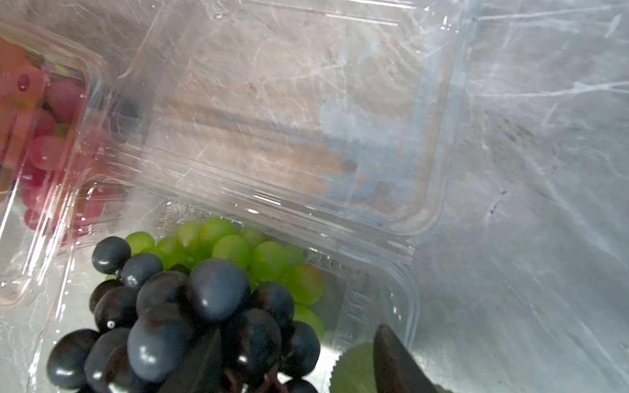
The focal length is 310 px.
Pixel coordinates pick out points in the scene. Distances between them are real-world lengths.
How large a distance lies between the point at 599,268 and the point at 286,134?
0.17 metres

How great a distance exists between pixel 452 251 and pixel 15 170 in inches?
9.60

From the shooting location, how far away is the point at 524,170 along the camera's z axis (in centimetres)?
16.2

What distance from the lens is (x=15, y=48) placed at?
151 mm

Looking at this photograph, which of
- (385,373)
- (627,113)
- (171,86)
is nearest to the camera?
(385,373)

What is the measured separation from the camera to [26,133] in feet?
0.51

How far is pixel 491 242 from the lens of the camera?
167 millimetres

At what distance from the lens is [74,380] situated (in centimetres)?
11.6

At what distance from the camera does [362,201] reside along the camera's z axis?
0.587ft

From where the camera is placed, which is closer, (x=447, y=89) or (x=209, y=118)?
(x=447, y=89)

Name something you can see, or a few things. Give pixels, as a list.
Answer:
- open clear container (371,294)

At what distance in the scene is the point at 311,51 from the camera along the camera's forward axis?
18.1cm

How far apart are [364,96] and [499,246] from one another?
0.337ft

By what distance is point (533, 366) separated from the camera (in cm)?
16.6

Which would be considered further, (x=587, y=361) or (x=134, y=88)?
(x=134, y=88)

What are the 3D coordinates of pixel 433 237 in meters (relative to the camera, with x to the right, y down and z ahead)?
(0.064, 0.020, 0.172)

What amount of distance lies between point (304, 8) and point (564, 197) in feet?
0.56

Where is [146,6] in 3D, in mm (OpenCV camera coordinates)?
(-121, -128, 204)
